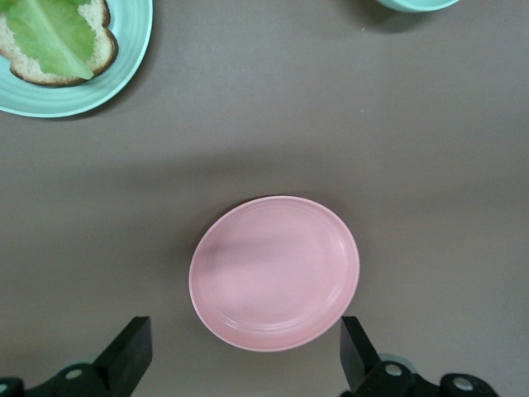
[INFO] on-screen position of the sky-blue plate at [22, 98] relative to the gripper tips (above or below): Above.
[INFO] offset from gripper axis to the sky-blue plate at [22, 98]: 21 centimetres left and 14 centimetres up.
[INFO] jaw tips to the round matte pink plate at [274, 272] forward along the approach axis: 23 centimetres.
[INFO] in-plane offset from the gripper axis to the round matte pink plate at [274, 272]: 2 centimetres right and 4 centimetres down.
